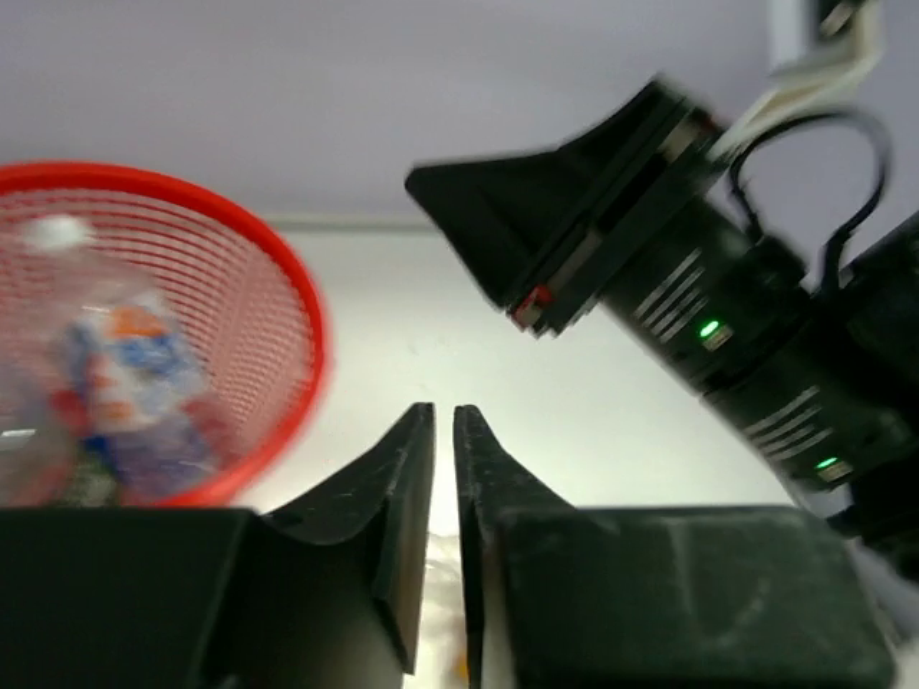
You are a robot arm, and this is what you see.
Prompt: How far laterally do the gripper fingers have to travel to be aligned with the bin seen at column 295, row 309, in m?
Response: left 0.108

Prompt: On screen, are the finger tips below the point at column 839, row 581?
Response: no

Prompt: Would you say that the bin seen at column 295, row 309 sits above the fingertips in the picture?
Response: yes

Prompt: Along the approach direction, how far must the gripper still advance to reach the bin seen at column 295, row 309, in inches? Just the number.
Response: 7.1

